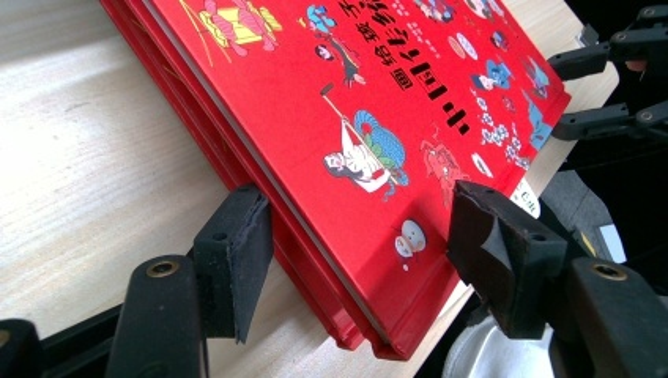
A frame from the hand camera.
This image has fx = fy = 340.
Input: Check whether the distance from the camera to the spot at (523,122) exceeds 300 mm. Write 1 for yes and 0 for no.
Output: 0
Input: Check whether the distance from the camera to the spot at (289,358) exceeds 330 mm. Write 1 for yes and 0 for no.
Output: 0
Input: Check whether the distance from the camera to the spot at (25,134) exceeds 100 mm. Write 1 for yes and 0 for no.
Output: 1
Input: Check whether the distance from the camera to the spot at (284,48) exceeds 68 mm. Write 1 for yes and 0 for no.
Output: 1
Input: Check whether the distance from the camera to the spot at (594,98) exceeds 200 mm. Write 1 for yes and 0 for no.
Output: 1
